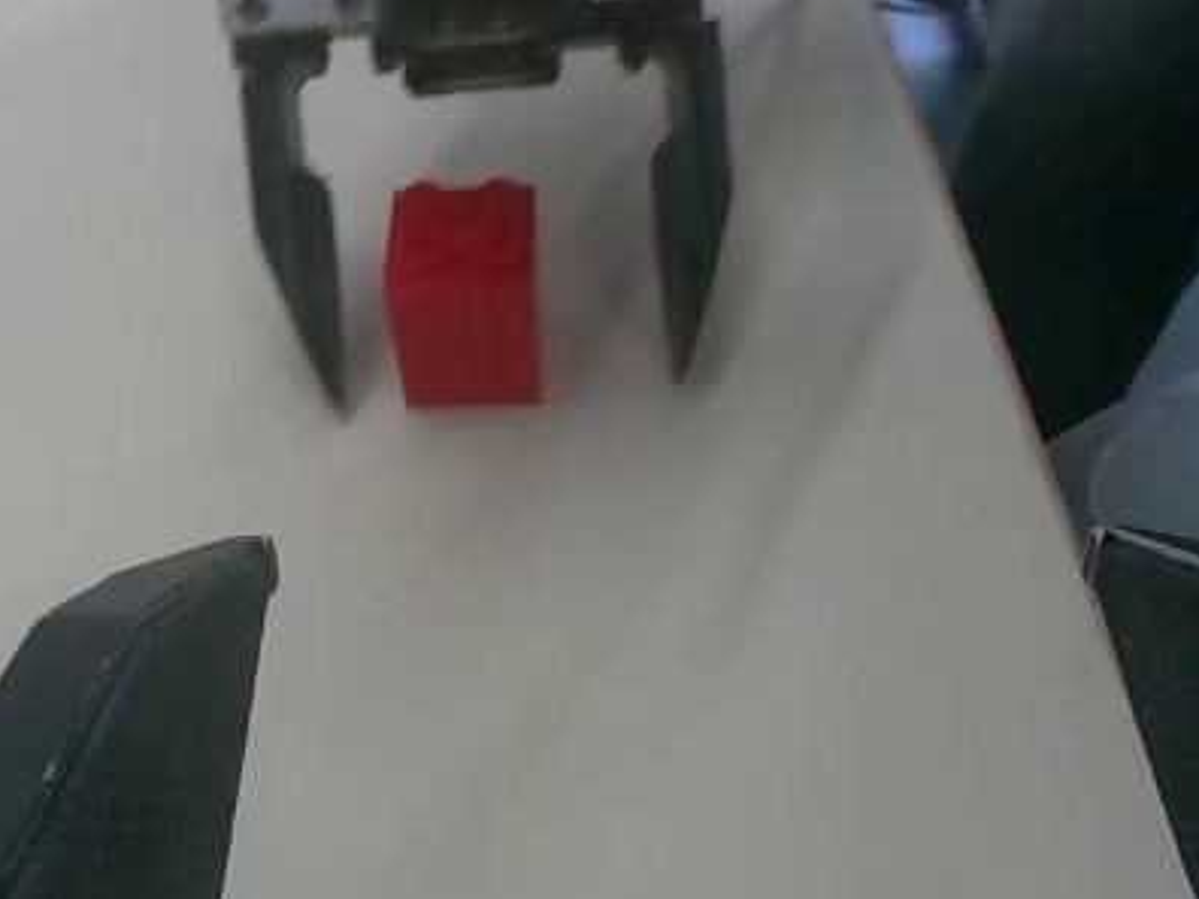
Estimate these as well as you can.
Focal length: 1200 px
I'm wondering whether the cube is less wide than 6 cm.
yes

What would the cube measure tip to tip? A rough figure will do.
approx. 5 cm

